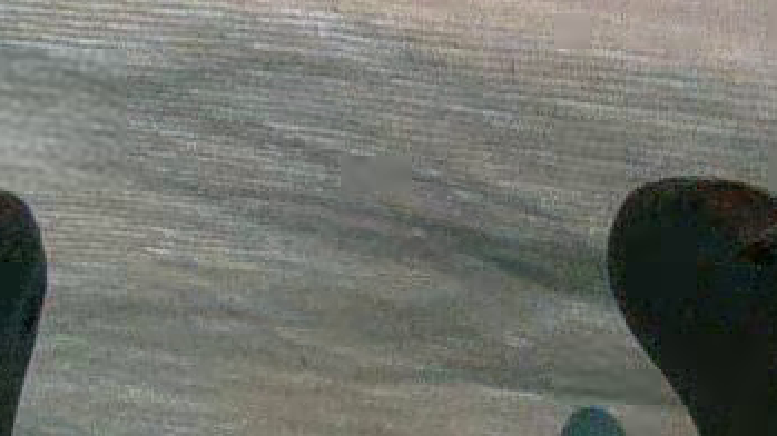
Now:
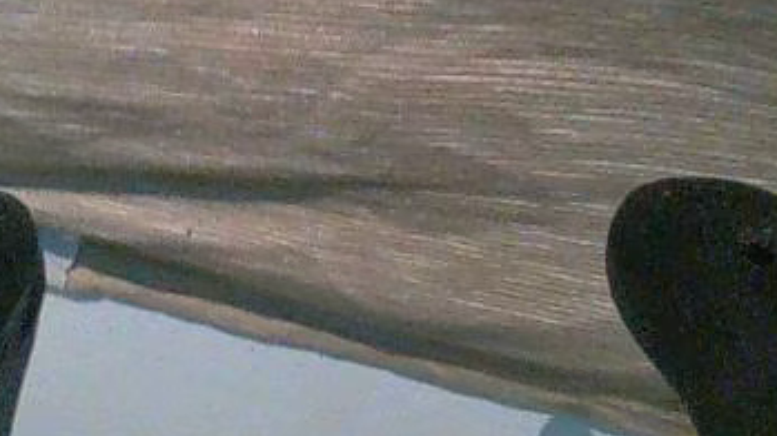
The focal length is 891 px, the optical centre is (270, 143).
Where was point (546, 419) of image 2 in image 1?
out of view
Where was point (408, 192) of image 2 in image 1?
out of view
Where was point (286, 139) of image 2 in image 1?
out of view
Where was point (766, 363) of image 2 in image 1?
on the gripper
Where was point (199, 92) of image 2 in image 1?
out of view
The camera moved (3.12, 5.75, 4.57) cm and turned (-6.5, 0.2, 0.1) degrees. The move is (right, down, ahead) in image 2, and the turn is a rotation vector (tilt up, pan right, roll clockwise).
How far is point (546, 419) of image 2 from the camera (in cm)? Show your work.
Match in image 1: out of view, so can't triangulate
Estimated depth ~ 19.8 cm
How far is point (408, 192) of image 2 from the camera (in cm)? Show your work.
Match in image 1: out of view, so can't triangulate
Estimated depth ~ 15.3 cm
